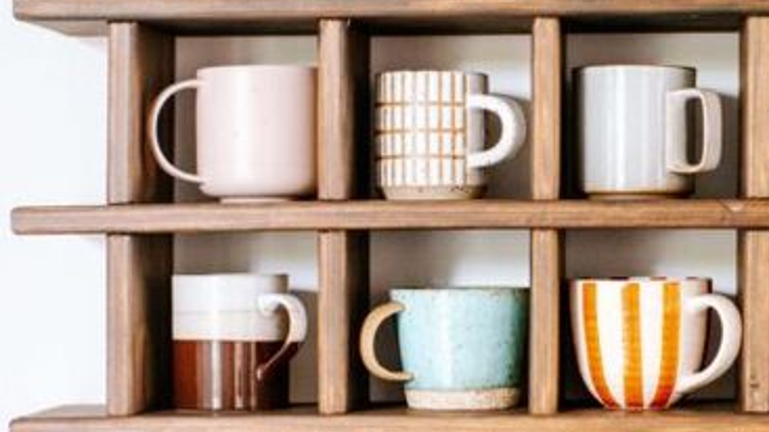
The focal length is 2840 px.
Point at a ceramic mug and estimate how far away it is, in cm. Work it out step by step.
Location: (650, 338)
Opposite edges: (575, 342), (738, 332)
Apparent size = √((738 − 575)² + (342 − 332)²) = 163 px
Real size ≈ 11.6 cm
Distance = focal length × real size / apparent size = 2840 × 11.6 / 163 = 202.1 cm
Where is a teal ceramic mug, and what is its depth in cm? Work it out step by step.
Location: (453, 344)
Opposite edges: (361, 338), (524, 351)
Apparent size = √((524 − 361)² + (351 − 338)²) = 164 px
Real size ≈ 11.7 cm
Distance = focal length × real size / apparent size = 2840 × 11.7 / 164 = 202.6 cm
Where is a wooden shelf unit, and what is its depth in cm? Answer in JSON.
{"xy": [757, 223], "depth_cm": 200.1}
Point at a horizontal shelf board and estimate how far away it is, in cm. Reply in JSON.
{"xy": [631, 217], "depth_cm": 200.9}
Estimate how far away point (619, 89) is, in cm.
201.9
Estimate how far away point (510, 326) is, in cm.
203.6
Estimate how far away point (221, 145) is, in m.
2.036
